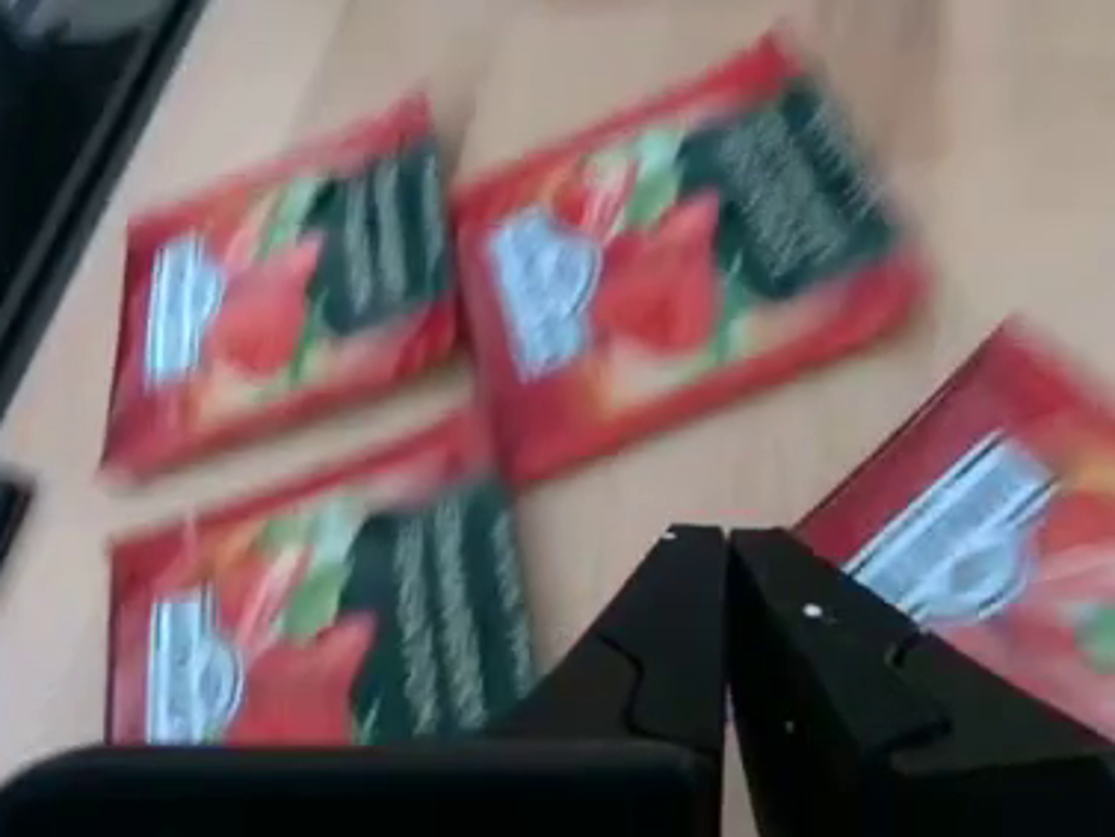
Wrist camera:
Input: To move the red strawberry sachet at column 291, row 306 toward the middle of the image, do I slide it left or right?
Output: Right
Input: With y measured downward from the top of the image, whose center has the lower y number, the red tea sachet at column 317, row 610 or the red strawberry sachet at column 291, row 306?
Output: The red strawberry sachet
Input: Would the red tea sachet at column 317, row 610 be on the right or left hand side of a person looking over the camera's shoulder?
Output: Left
